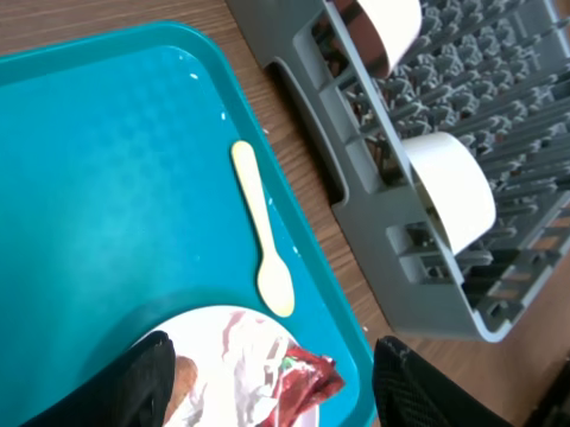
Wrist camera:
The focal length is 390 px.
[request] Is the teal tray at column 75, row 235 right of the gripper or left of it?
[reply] Left, that's it.
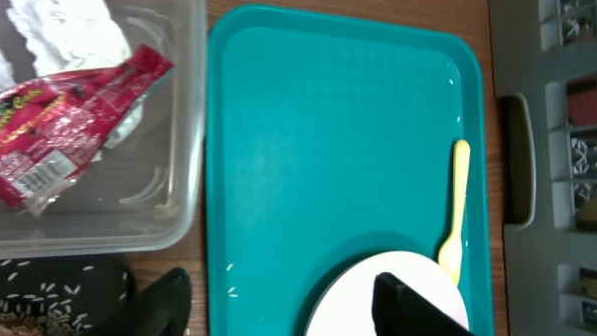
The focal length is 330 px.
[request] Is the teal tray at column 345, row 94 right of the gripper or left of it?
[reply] Right, that's it.
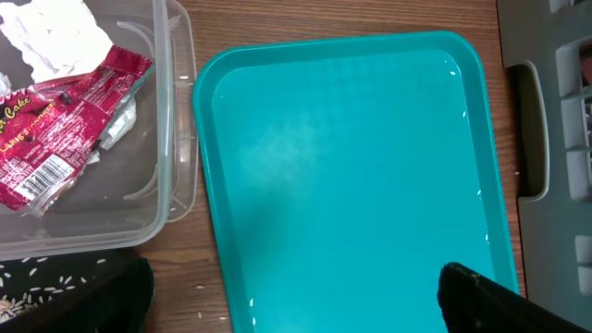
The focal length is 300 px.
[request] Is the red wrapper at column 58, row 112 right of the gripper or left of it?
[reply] Left, that's it.
